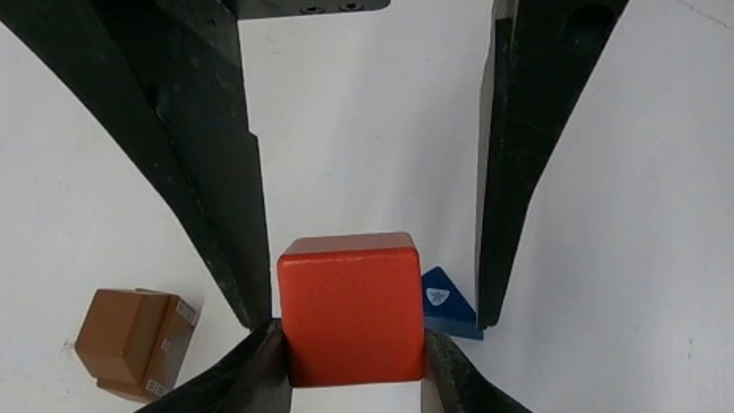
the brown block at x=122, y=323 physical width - 36 mm.
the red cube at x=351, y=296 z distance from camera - 131 mm.
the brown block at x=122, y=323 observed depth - 321 mm.
